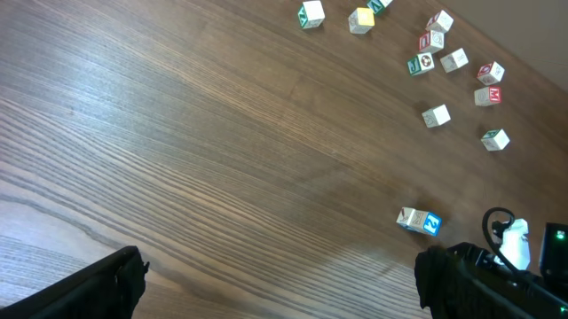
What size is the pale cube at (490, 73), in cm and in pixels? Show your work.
Real size ≈ 4.5 cm
Edge pixels: (483, 66), (499, 82)
Size in pixels = sqrt((499 - 483)^2 + (82 - 66)^2) = 23 px
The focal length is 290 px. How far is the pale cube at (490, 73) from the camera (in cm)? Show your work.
Depth = focal length * real size / size in pixels = 290 * 4.5 / 23 = 56.7 cm
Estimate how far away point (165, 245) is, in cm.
39.4
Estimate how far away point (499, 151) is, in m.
0.583
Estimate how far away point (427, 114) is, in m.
0.525
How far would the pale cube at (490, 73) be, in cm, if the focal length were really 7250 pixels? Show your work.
Depth = focal length * real size / size in pixels = 7250 * 4.5 / 23 = 1418.5 cm
